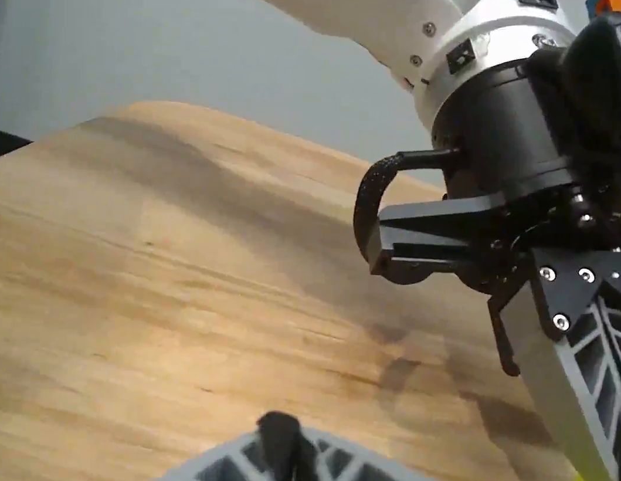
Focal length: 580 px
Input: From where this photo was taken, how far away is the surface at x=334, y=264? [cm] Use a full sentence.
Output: Seen from the camera, the surface at x=334, y=264 lies at a depth of 35 cm.
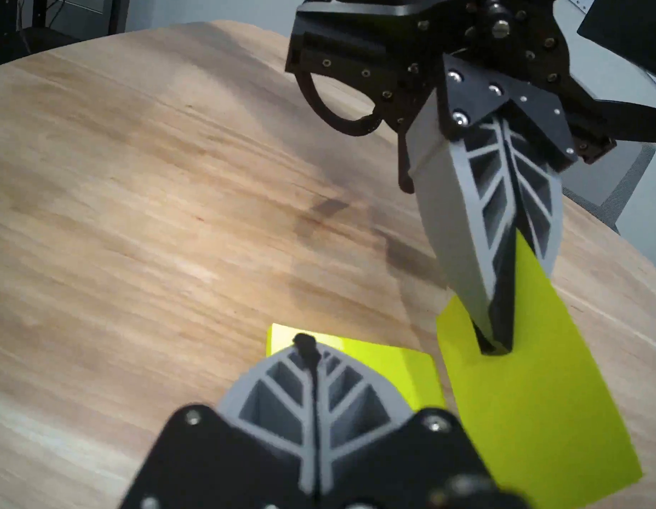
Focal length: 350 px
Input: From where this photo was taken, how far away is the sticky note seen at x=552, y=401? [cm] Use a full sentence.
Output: Seen from the camera, the sticky note seen at x=552, y=401 lies at a depth of 8 cm.
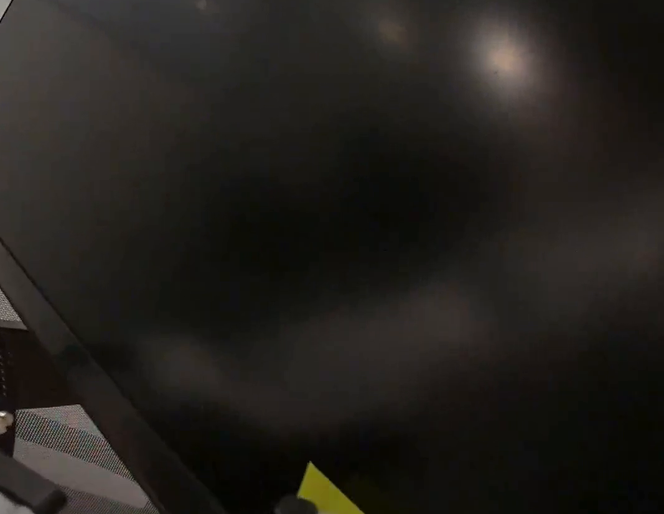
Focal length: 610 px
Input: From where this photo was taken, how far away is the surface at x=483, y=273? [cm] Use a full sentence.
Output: Seen from the camera, the surface at x=483, y=273 lies at a depth of 13 cm.
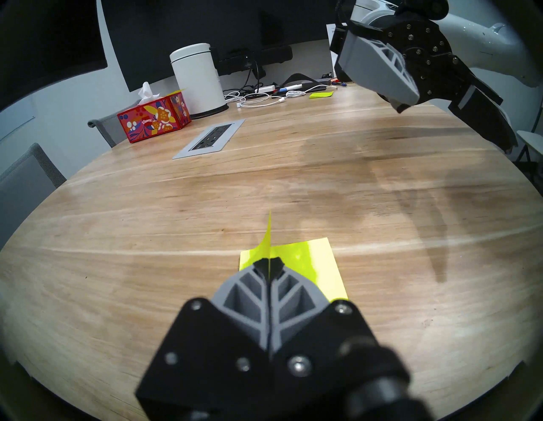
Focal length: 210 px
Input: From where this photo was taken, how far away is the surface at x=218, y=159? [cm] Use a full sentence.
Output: Seen from the camera, the surface at x=218, y=159 lies at a depth of 38 cm.
